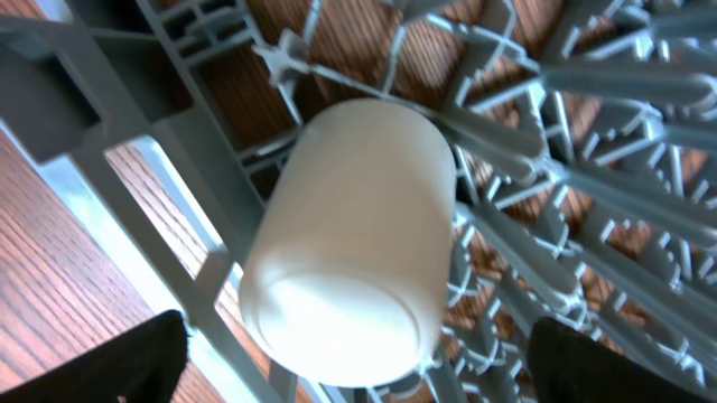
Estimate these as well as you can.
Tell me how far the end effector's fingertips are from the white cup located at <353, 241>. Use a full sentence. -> The distance separating the white cup located at <353, 241> from the fingertips is 2.5 cm.
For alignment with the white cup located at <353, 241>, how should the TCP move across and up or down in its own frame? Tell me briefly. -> It's 0.1 cm left and 2.4 cm up.
